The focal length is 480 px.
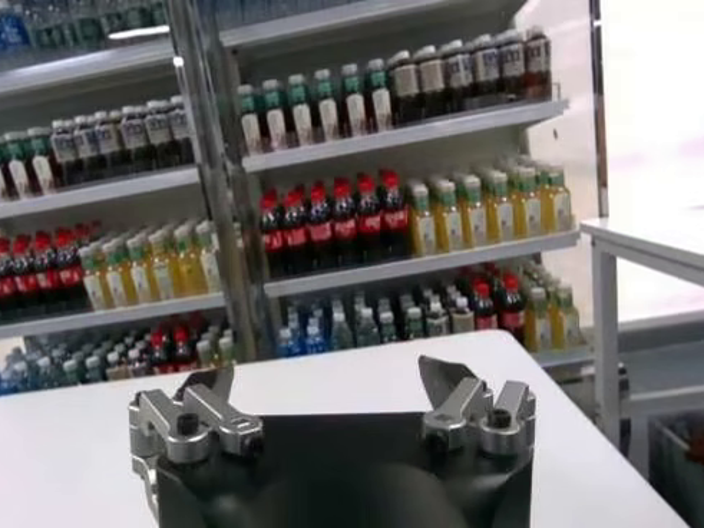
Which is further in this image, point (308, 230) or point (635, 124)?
point (635, 124)

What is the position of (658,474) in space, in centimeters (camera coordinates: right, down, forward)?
(78.5, 54.0, 126.8)

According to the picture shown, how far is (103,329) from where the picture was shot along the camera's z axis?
63.27 inches

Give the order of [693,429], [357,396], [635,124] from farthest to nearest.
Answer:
[635,124], [693,429], [357,396]

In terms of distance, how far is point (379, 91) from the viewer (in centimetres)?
130.1

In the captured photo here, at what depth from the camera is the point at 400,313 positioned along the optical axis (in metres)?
1.50

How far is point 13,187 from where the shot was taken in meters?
1.34

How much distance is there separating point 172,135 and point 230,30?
325 millimetres

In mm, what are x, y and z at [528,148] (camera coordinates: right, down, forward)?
(585, -385, 1639)

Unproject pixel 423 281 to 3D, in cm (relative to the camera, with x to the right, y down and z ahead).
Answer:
(23.2, 6.0, 159.0)

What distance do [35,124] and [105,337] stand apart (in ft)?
2.57

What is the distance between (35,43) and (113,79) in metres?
0.22

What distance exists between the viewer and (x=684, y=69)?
1694 millimetres

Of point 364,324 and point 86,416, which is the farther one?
point 364,324

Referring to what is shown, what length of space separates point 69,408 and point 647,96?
1.90 meters

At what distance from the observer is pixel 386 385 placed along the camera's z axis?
21.63 inches

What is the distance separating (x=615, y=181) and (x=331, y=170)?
1.01m

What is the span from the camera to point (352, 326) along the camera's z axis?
1.44 metres

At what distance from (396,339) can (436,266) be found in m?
0.25

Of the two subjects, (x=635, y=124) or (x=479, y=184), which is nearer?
(x=479, y=184)

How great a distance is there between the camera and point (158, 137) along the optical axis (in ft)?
4.33

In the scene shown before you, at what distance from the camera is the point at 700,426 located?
124.0cm

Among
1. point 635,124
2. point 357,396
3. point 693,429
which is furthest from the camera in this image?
point 635,124
